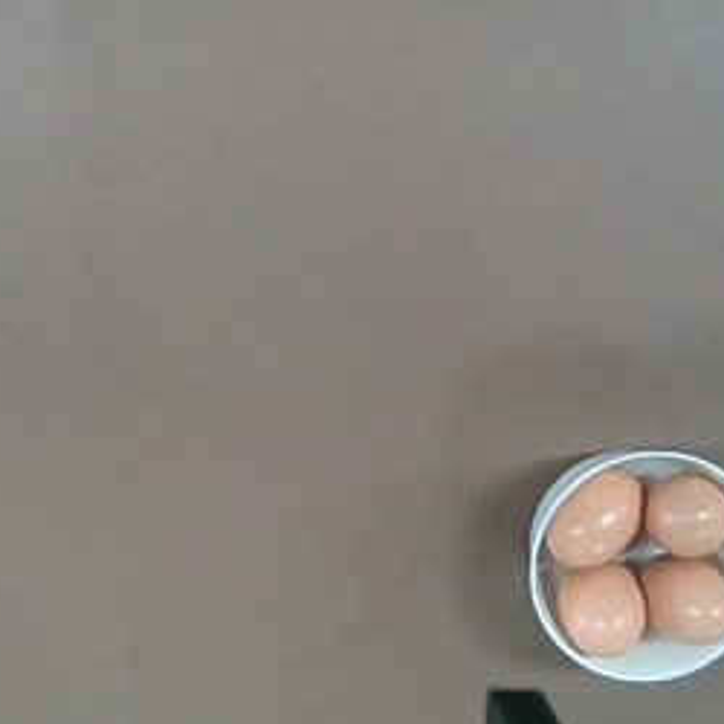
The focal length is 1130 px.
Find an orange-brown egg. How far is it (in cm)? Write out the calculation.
Location: (690, 600)
Edges: (692, 560), (692, 644)
Apparent size = 644 − 560 = 84 px
True size ≈ 4.1 cm
Distance = focal length × true size / apparent size = 1130 × 4.1 / 84 = 55.2 cm
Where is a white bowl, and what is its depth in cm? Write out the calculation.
Location: (658, 658)
Edges: (650, 450), (650, 682)
Apparent size = 682 − 450 = 232 px
True size ≈ 11.6 cm
Distance = focal length × true size / apparent size = 1130 × 11.6 / 232 = 56.5 cm
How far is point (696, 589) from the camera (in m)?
0.55
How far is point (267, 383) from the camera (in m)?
0.58
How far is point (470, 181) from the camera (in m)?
0.56
